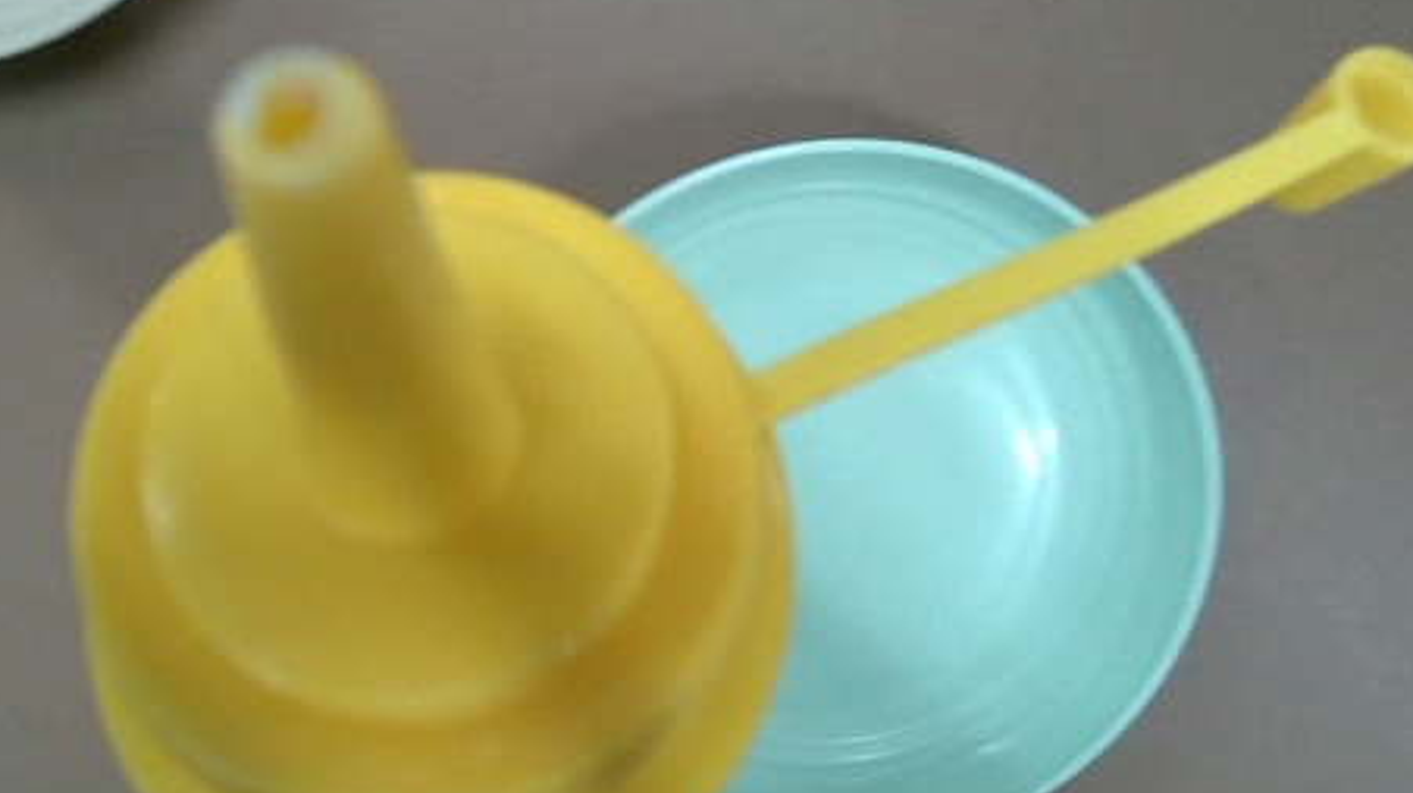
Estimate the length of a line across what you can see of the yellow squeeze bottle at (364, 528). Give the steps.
True size ≈ 5.1 cm
Opposite edges: (107, 372), (740, 755)
Size in pixels = √((740 - 107)² + (755 - 372)²) = 740 px
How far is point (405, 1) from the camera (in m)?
0.321
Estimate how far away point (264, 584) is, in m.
0.071
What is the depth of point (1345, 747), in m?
0.358
